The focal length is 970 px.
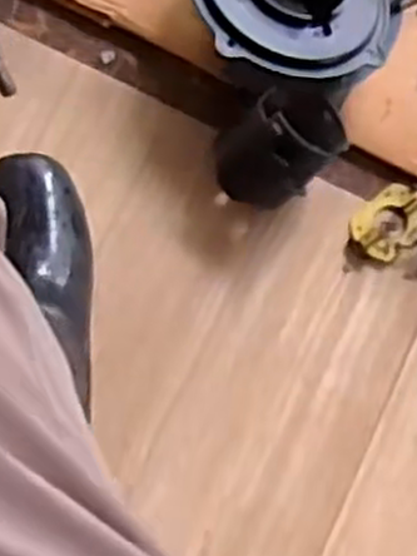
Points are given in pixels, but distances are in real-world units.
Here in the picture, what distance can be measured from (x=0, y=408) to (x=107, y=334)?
0.434m

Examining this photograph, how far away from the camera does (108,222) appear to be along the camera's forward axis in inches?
29.78

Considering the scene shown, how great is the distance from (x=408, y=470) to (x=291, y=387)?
10.5 cm

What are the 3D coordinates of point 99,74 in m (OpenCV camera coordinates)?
(-0.087, -0.162, 0.768)

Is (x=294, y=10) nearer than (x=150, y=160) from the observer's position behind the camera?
Yes

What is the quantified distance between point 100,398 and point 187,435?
0.227 ft

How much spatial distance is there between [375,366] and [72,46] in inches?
13.57

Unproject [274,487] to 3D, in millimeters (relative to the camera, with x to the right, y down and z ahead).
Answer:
(49, 151, 733)

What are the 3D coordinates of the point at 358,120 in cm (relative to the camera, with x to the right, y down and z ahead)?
(11.6, -12.0, 73.5)

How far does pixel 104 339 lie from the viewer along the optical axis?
2.457ft

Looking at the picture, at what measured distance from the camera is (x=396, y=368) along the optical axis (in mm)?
739

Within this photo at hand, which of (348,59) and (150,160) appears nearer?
(348,59)

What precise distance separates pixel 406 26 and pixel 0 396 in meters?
0.535

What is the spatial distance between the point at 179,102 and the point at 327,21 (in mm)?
142

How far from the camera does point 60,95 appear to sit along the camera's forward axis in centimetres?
76.6

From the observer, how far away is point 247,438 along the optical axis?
0.738m

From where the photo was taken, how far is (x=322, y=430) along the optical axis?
0.734 meters

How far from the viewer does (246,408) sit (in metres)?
0.740

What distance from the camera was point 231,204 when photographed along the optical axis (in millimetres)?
743

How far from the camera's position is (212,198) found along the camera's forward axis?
0.755 metres

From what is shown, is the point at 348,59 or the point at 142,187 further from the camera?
the point at 142,187
